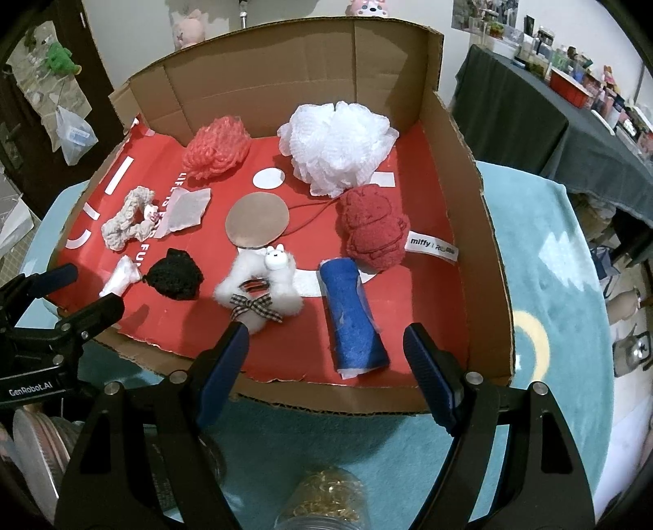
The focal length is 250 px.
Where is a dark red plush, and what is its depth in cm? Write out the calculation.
Location: (377, 228)
Endpoints: (347, 232), (409, 222)
Size in pixels = √((409 - 347)² + (232 - 222)²) = 63 px
Actual size ≈ 4.2 cm
Depth = focal length × actual size / size in pixels = 250 × 4.2 / 63 = 16.7 cm
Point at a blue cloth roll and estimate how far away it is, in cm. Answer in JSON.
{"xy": [361, 352], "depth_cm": 13.2}
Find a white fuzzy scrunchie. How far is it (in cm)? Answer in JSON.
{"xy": [121, 228], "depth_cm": 18.3}
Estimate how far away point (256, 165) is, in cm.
24.5
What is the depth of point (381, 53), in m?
0.170
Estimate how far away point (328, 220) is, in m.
0.201
